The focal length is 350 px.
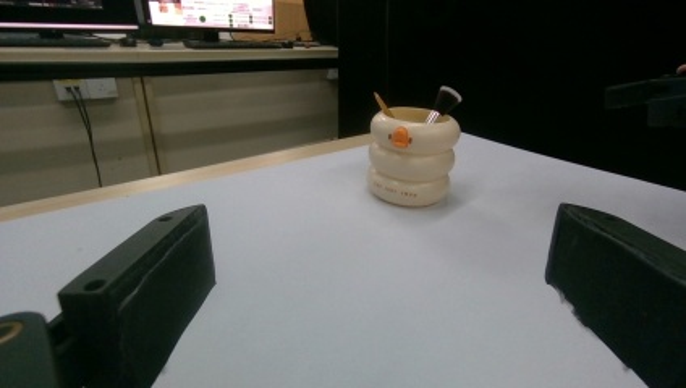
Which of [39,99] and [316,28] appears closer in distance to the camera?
[39,99]

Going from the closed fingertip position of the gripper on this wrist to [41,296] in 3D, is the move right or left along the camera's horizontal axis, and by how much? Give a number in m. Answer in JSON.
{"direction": "left", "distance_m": 0.229}

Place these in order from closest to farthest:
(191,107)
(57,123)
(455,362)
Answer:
1. (455,362)
2. (57,123)
3. (191,107)

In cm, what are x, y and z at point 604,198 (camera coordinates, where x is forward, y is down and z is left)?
(45.8, 0.4, -34.3)

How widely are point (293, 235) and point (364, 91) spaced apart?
1.298 meters

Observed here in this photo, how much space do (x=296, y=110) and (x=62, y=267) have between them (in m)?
1.600

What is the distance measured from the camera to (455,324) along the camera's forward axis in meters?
0.250

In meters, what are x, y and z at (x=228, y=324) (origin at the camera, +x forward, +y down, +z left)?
(0.240, 0.089, 0.079)

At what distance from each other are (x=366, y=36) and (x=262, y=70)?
483mm

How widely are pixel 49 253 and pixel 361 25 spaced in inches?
53.86

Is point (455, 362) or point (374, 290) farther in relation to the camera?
point (374, 290)

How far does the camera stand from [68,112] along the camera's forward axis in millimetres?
1172

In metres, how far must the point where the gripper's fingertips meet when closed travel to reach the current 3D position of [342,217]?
0.269

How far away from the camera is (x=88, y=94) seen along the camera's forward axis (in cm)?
118.7

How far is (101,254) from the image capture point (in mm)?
300

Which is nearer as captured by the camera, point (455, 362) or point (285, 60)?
point (455, 362)

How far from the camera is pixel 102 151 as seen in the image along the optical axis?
1.283 metres

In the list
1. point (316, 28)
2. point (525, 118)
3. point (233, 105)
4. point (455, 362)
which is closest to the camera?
point (455, 362)

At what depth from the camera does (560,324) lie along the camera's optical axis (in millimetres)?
254

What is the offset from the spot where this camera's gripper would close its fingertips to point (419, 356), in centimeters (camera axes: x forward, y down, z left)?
(11.0, 9.6, -3.9)

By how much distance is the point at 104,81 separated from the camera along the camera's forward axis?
1.206 meters

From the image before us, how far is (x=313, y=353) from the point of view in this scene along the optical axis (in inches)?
8.74

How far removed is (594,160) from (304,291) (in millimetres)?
982

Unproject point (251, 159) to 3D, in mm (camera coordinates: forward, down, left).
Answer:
(582, -59, 152)

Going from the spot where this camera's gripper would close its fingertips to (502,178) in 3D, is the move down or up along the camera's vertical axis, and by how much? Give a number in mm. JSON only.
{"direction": "up", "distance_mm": 31}

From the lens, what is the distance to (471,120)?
1.254 m

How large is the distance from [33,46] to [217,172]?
1.180m
